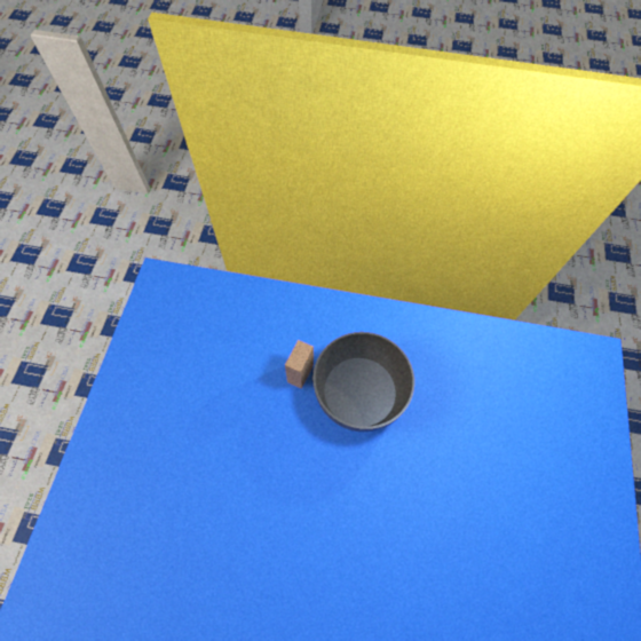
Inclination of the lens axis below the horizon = 65 deg
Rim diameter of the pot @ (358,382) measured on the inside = 16.4 centimeters
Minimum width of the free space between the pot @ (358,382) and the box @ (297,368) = 1.3 centimeters
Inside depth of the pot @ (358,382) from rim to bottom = 7.6 centimeters
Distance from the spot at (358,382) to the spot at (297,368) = 14.4 centimeters
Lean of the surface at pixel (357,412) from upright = 90 deg
